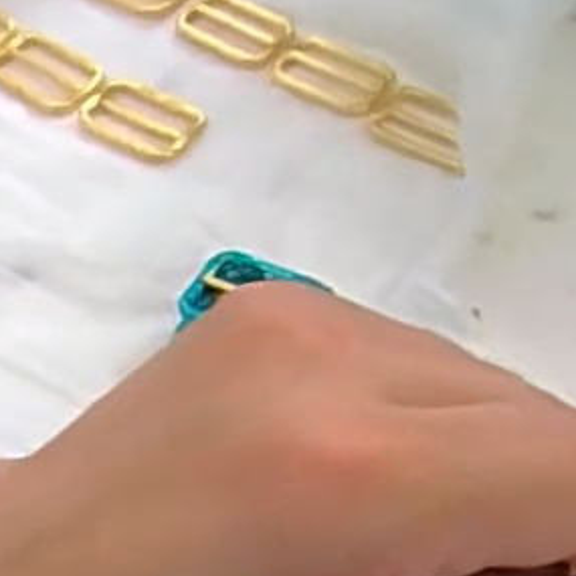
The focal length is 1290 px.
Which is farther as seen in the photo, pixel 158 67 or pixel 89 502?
pixel 158 67

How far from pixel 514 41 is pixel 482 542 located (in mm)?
313

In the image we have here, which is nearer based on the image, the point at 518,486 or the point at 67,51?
the point at 518,486

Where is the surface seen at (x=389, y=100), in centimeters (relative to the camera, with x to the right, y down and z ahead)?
(3.8, -7.1, 49.0)

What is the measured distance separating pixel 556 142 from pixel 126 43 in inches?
6.77

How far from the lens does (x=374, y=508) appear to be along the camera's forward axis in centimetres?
20.3

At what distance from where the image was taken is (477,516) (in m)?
0.207

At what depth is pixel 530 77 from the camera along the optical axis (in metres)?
0.484

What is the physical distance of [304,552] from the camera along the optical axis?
0.204m

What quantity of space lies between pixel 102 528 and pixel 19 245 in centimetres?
23.6

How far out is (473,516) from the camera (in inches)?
8.16

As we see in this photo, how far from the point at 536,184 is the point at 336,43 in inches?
3.97

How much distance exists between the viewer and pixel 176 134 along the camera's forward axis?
0.478 meters

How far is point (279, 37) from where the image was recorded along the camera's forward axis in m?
0.512

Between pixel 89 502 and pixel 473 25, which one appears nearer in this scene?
pixel 89 502

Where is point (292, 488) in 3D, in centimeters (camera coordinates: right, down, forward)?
(0.1, 3.2, 20.3)

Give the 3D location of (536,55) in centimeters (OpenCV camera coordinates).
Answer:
(9.3, -8.7, 48.8)

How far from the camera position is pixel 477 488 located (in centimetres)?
20.8

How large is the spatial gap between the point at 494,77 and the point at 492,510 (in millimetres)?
300

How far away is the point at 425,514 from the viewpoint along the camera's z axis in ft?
0.673

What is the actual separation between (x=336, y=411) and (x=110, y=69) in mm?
321
